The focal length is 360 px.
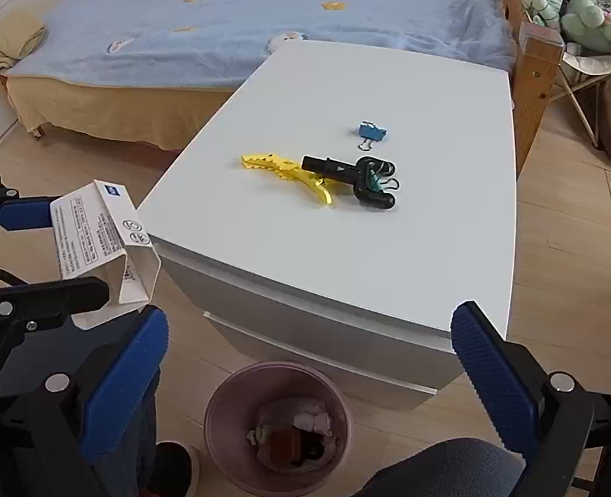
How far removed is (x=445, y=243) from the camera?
0.892 ft

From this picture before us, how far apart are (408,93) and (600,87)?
112.1cm

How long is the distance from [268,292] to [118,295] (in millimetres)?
177

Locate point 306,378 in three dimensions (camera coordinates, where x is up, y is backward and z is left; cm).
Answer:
(-20.4, -53.4, -0.1)

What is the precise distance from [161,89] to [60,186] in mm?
752

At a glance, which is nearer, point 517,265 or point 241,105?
point 241,105

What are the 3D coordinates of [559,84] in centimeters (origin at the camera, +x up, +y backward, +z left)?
(52.3, -88.2, -86.1)

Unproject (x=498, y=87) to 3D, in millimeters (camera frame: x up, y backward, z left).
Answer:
(202, -380, -251)

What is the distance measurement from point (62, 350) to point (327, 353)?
0.293 meters

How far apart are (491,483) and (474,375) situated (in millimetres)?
167

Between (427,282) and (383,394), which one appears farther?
(383,394)

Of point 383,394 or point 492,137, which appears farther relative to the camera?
point 383,394

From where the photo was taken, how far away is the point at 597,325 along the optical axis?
0.635m

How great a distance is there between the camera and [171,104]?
75.2 cm

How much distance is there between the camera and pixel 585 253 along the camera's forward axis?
73.8 cm

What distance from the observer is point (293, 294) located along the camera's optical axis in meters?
0.284

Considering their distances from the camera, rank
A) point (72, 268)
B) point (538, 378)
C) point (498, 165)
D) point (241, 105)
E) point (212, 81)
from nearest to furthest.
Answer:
point (538, 378)
point (72, 268)
point (498, 165)
point (241, 105)
point (212, 81)

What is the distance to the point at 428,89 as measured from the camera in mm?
386

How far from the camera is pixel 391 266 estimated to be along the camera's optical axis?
0.268 metres

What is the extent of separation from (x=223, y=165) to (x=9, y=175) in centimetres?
160.6

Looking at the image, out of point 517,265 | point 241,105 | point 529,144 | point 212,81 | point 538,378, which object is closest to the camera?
point 538,378

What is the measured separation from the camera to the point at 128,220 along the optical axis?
15.1cm

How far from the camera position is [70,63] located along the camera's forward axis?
2.655ft
